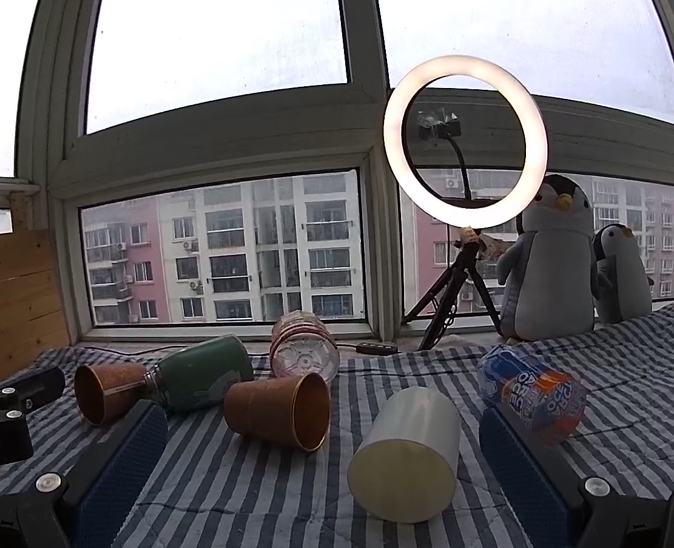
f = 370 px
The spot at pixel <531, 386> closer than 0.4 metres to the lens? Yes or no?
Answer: Yes
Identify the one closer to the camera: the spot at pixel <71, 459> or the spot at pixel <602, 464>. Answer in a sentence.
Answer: Of the spot at pixel <71, 459> and the spot at pixel <602, 464>, the one in front from the camera's view is the spot at pixel <602, 464>.
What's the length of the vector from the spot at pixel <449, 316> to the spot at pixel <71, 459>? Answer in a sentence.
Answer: The distance separating the spot at pixel <449, 316> and the spot at pixel <71, 459> is roughly 0.554 metres.
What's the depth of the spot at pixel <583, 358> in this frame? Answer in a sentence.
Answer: Looking through the camera, the spot at pixel <583, 358> is about 0.448 metres away.
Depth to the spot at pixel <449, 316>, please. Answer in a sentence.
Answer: From the viewpoint of this photo, the spot at pixel <449, 316> is 0.579 metres away.
